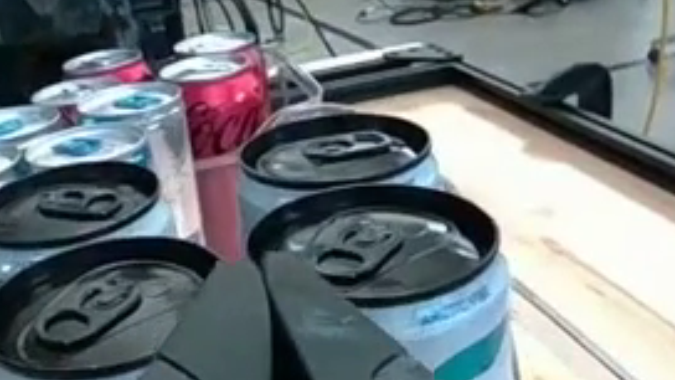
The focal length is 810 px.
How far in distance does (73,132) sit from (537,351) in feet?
0.794

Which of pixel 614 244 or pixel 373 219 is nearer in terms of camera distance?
pixel 373 219

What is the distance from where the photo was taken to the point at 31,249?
19.4 cm

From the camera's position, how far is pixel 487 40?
14.134 ft

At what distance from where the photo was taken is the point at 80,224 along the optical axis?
0.678 feet

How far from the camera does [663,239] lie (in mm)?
511

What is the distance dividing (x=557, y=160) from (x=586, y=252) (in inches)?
5.69

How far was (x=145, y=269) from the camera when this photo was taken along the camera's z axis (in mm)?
180

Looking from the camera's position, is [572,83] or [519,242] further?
[572,83]

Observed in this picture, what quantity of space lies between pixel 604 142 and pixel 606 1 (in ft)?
14.806

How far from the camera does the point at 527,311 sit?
0.448 meters

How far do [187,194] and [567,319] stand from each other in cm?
20.0

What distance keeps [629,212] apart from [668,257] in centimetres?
6.0

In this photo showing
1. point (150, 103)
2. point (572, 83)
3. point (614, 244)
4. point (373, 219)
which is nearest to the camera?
point (373, 219)

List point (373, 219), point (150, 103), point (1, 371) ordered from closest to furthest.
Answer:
point (1, 371) → point (373, 219) → point (150, 103)

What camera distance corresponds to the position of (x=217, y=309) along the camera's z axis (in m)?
0.087

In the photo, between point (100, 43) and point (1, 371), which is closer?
point (1, 371)

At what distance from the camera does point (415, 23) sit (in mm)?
4837

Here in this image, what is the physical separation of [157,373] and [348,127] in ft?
0.609

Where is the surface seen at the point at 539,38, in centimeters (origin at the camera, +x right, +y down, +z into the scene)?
(96.2, -75.3, 425.8)

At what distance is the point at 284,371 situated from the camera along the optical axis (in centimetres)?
8.5

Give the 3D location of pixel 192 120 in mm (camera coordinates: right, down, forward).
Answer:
(-83, -39, 453)

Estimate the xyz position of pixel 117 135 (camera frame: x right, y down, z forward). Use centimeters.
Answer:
(-9.3, -2.3, 33.3)
